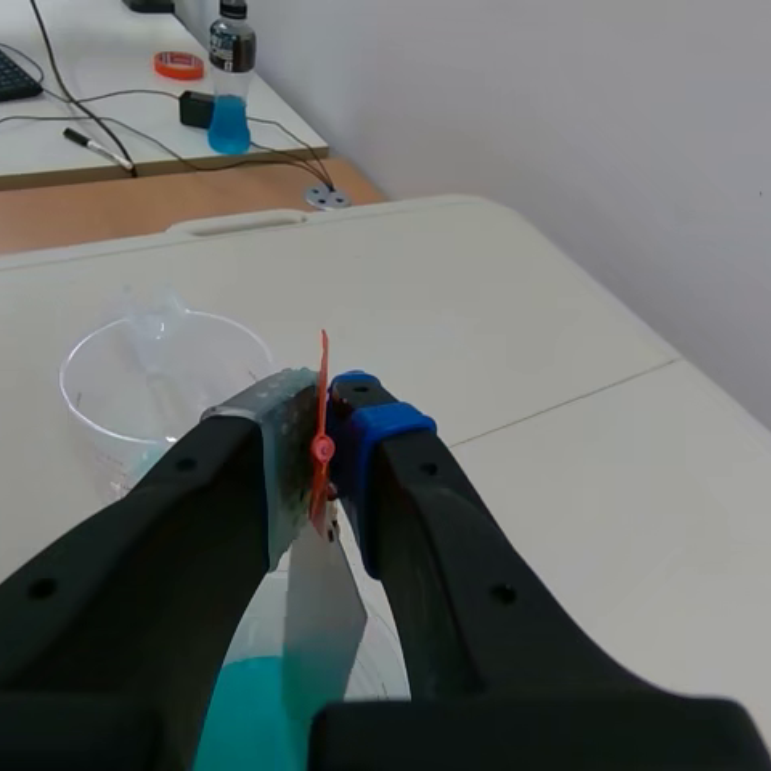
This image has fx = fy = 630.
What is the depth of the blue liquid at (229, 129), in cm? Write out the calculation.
Physical span: about 8.9 cm
Endpoints: (229, 95), (229, 153)
Apparent span = 153 - 95 = 58 px
Depth = focal length * physical span / apparent span = 630 * 8.9 / 58 = 96.7 cm
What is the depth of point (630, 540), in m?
0.384
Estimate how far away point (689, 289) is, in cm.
65.1
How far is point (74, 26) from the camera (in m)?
1.272
